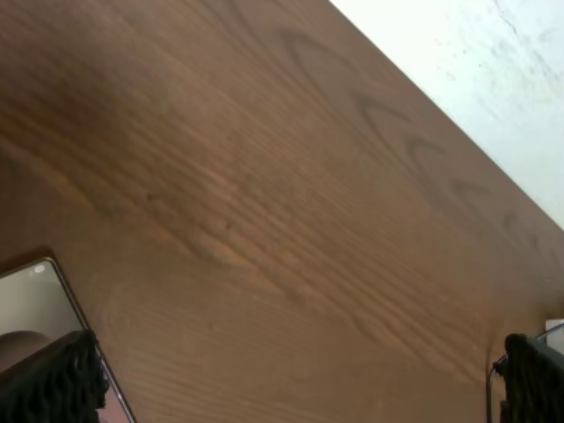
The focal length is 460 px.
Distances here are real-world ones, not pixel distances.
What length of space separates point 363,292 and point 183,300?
0.185 metres

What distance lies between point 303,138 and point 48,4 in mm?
226

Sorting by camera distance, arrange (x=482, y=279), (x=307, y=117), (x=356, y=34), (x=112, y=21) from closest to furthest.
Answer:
1. (x=112, y=21)
2. (x=307, y=117)
3. (x=356, y=34)
4. (x=482, y=279)

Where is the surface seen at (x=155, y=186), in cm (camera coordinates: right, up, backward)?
(-8.8, 1.8, -32.4)

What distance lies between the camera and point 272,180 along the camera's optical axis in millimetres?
393

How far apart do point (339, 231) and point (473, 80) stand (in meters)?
0.308

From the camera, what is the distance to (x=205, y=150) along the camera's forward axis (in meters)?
0.358

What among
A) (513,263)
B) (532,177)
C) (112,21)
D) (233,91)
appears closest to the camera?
(112,21)

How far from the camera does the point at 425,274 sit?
1.645 ft

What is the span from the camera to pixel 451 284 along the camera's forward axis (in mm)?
533

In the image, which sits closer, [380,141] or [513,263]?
[380,141]

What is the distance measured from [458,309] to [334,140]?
0.254 metres

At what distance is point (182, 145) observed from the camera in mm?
345

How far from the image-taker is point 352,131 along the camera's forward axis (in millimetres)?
482

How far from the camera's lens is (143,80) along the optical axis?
13.32 inches

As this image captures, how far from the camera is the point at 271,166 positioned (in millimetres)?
397

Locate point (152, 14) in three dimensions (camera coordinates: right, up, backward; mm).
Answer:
(-101, 155, -358)

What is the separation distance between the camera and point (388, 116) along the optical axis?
537 millimetres

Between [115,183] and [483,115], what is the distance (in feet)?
1.708

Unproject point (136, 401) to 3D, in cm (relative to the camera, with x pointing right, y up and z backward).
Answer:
(-8.7, -11.4, -28.1)

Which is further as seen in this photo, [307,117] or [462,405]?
[462,405]

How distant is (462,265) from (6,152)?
49.4 cm
